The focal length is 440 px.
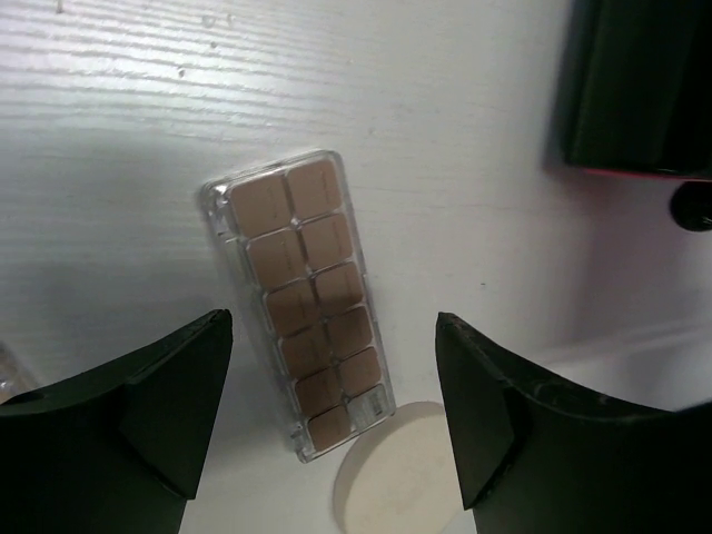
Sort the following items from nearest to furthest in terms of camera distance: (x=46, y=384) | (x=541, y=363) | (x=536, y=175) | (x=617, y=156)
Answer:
1. (x=46, y=384)
2. (x=617, y=156)
3. (x=536, y=175)
4. (x=541, y=363)

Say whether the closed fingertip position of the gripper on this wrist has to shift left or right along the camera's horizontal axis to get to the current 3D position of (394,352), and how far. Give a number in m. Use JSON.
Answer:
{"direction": "right", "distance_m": 0.028}

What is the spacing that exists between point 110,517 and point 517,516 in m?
0.074

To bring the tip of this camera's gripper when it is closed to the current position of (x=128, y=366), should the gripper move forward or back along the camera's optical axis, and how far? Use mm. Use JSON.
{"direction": "back", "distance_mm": 55}

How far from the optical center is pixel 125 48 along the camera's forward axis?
13.3 centimetres

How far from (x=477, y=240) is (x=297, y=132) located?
10.7 centimetres

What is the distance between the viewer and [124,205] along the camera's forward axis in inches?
5.72

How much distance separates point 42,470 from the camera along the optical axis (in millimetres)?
60

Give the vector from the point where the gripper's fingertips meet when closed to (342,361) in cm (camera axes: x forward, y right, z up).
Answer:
(3.8, 0.3, -2.2)

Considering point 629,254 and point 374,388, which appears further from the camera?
point 629,254

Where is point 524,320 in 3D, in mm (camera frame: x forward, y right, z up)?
(252, 102, -29)

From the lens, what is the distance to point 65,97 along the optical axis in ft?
0.427

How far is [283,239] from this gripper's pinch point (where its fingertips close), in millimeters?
36

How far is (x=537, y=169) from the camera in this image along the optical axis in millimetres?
223

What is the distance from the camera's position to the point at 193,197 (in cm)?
15.4

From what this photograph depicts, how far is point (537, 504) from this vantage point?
0.070 metres

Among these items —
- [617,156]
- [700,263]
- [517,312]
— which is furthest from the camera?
[700,263]

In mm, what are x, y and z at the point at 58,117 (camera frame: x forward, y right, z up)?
(131, -88, 47)

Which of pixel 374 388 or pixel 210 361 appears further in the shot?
pixel 374 388

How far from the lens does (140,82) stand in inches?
5.42

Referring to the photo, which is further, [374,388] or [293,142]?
[374,388]

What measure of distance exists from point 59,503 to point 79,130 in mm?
111

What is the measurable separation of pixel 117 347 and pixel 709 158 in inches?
9.03

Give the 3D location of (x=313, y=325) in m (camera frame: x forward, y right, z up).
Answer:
(0.177, -0.014, -0.022)

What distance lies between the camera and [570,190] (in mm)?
239

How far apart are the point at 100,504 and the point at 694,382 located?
461 millimetres
